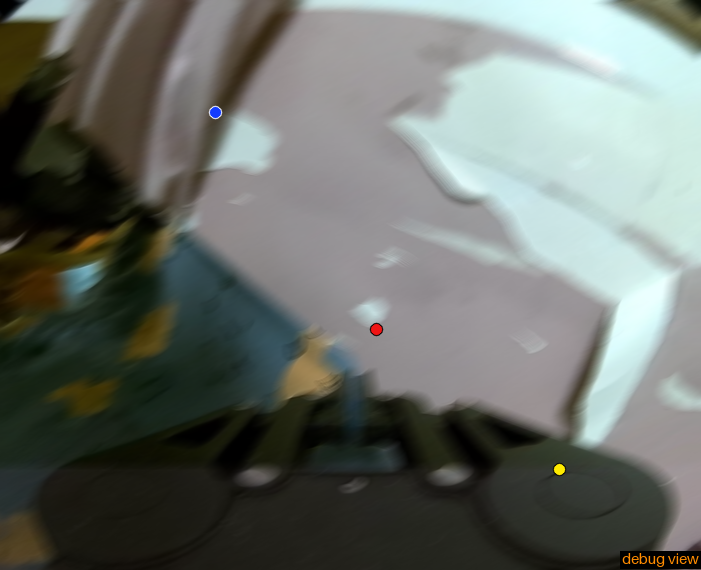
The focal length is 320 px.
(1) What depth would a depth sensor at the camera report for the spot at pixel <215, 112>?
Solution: ~362 mm.
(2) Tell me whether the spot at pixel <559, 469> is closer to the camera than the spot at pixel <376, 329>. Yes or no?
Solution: Yes.
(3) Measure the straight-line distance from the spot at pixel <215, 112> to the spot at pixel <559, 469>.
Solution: ~488 mm.
